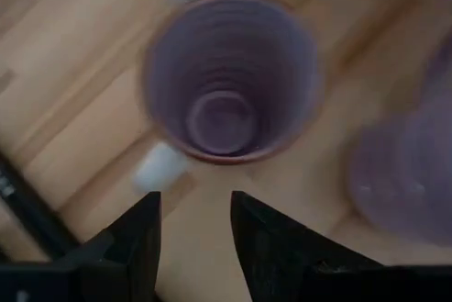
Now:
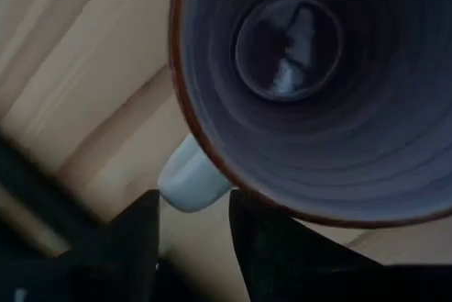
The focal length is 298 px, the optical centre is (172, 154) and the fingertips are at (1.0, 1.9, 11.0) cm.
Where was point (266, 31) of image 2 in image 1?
[211, 114]
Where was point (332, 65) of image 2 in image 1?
[251, 130]
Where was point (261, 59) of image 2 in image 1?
[208, 128]
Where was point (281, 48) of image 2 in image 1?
[219, 124]
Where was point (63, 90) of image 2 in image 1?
[76, 147]
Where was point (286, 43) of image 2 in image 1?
[222, 122]
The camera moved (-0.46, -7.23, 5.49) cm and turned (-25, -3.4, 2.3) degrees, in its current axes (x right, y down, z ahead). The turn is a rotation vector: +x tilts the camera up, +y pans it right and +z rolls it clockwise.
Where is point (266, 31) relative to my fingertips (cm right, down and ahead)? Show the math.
Same point in image 1: (211, 114)
Lens distortion: small
Corrected for the turn = (211, 114) rotated by (25, 3.4, -2.3) degrees = (233, -41)
Disparity in y = -41 − 31 = -72 px
Pixels from centre = -41 − 154 = -195 px
Depth = (focal length × move down − pixels from centre × move ahead) / disparity = (298 × (-7.23) − (-195) × 5.49) / (-72) = (-2154.54 − (-1070.55)) / (-72) = -1083.99 / (-72) = 15.1 cm
Right of the camera = (x − centre x) × depth / focal length = (266 − 172) × 15.1 / 298 = 4.8 cm
Down from the camera = (y − centre y) × depth / focal length = (31 − 154) × 15.1 / 298 = -6.2 cm
Offset = (right, down, depth) − fingertips = (4.8, -6.2, 15.1) − (1.0, 1.9, 11.0) = (3.8, -8.1, 4.1) cm
Between the fingers? no
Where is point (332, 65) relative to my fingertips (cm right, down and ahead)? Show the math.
Same point in image 1: (251, 130)
Lens distortion: small
Corrected for the turn = (251, 130) rotated by (25, 3.4, -2.3) degrees = (280, -22)
Disparity in y = -22 − 65 = -87 px
Pixels from centre = -22 − 154 = -176 px
Depth = (focal length × move down − pixels from centre × move ahead) / disparity = (298 × (-7.23) − (-176) × 5.49) / (-87) = (-2154.54 − (-966.24)) / (-87) = -1188.3 / (-87) = 13.7 cm
Right of the camera = (x − centre x) × depth / focal length = (332 − 172) × 13.7 / 298 = 7.4 cm
Down from the camera = (y − centre y) × depth / focal length = (65 − 154) × 13.7 / 298 = -4.1 cm
Offset = (right, down, depth) − fingertips = (7.4, -4.1, 13.7) − (1.0, 1.9, 11.0) = (6.4, -6.0, 2.7) cm
Between the fingers? no
